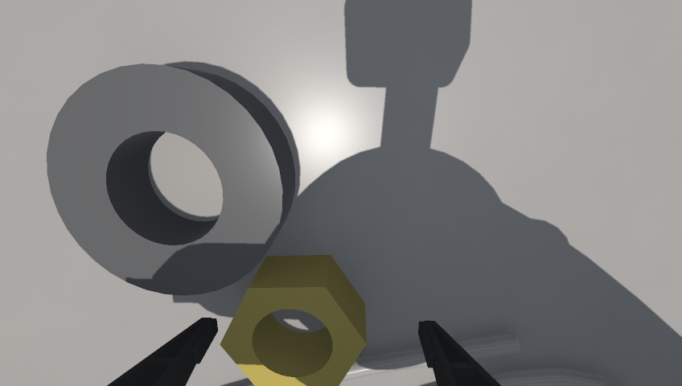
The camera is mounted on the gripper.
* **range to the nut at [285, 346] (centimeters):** 12
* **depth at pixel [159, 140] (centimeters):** 11
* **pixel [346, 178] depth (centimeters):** 11
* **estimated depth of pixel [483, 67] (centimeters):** 10
